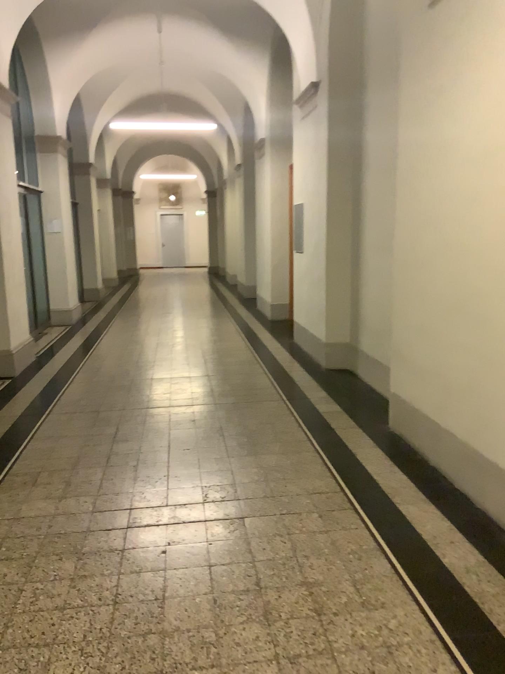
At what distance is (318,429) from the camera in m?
4.23

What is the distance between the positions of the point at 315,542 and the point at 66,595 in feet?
3.75

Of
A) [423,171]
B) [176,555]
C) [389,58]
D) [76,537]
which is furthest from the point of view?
[389,58]

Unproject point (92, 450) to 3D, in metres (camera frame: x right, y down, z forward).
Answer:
(-1.10, 0.83, 3.85)

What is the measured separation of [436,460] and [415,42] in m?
2.63

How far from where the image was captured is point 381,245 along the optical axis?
499 cm

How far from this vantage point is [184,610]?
2.21m

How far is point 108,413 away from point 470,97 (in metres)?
3.45

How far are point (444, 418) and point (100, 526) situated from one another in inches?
81.4

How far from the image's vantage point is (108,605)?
2252 mm

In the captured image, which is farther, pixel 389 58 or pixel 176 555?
pixel 389 58

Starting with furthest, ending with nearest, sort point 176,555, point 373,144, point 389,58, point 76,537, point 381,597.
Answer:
point 373,144
point 389,58
point 76,537
point 176,555
point 381,597

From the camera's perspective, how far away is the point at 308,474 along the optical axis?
3.46 metres

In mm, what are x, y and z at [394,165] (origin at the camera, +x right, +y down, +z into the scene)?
(1156, -1321, 4516)

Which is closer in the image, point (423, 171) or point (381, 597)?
point (381, 597)

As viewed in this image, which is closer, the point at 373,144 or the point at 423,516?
the point at 423,516

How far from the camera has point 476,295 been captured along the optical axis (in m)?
2.94

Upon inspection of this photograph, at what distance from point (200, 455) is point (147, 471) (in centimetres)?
39

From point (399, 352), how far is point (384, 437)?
2.07ft

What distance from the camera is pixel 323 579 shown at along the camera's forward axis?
240cm

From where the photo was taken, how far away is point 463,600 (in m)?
2.24

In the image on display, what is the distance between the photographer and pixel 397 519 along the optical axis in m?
2.88

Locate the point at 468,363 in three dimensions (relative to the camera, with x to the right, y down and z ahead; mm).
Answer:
(1183, 184, 3053)
